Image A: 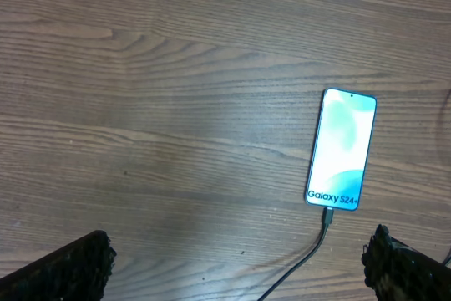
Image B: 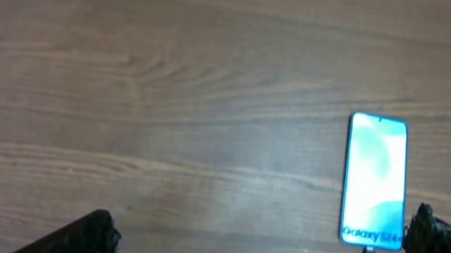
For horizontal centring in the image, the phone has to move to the left.
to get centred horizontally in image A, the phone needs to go left.
